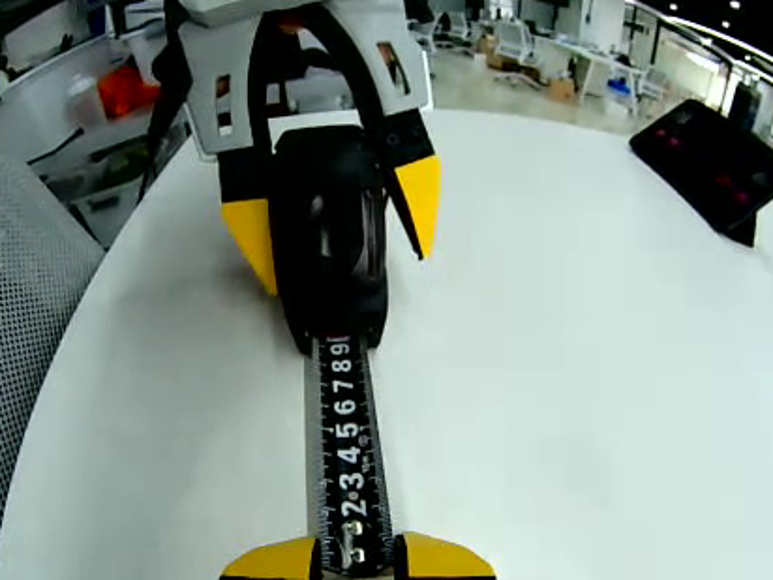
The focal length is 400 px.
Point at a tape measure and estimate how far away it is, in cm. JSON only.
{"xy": [351, 515], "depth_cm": 12.2}
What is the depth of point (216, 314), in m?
0.202
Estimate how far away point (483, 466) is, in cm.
14.3
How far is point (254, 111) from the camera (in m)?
0.143
